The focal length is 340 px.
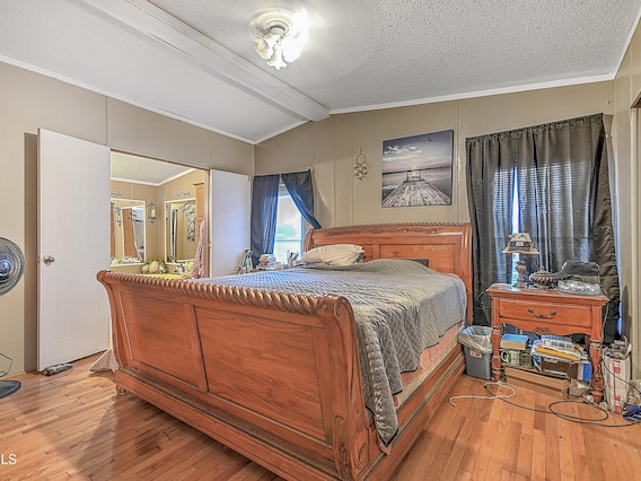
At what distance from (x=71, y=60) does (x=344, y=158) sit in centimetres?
281

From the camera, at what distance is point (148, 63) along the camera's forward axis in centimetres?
306

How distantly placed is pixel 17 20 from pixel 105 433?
2878mm

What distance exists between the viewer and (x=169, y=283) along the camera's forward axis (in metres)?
1.91

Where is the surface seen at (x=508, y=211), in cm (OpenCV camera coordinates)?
(169, -26, 309)

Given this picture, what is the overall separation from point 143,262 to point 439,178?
18.2 feet

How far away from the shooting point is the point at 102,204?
3.43 metres

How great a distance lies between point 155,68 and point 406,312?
3.09m

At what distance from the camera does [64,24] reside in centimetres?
250

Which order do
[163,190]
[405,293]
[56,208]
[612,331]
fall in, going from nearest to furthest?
[405,293] → [612,331] → [56,208] → [163,190]

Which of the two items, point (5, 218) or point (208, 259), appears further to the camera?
point (208, 259)

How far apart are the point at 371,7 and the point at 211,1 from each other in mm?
1059

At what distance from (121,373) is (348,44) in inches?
117

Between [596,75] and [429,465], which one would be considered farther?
[596,75]

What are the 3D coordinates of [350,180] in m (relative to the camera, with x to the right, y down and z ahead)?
(0.36, -0.74, 4.18)

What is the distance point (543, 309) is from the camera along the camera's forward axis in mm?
2422

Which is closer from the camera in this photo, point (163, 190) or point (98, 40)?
point (98, 40)

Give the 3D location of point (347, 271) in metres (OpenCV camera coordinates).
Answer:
(0.25, 0.29, 3.19)

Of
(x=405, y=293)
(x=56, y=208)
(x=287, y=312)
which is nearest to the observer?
(x=287, y=312)

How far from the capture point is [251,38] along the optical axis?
2682mm

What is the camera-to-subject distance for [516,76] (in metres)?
2.99

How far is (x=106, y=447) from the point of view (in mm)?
1832

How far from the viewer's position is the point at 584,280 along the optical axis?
2509 millimetres
